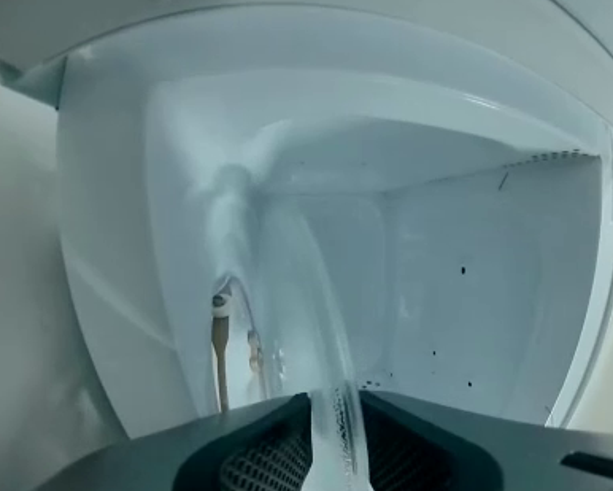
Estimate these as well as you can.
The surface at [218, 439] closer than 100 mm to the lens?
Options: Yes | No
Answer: Yes
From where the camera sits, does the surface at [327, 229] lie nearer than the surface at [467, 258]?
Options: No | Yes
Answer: No
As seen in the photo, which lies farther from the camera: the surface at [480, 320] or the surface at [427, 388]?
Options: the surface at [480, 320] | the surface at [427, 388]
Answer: the surface at [427, 388]
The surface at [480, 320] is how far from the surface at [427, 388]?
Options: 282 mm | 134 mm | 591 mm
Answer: 134 mm
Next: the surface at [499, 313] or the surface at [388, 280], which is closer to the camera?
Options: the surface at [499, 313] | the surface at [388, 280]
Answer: the surface at [499, 313]
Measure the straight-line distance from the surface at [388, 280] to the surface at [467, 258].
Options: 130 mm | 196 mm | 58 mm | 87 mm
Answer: 130 mm
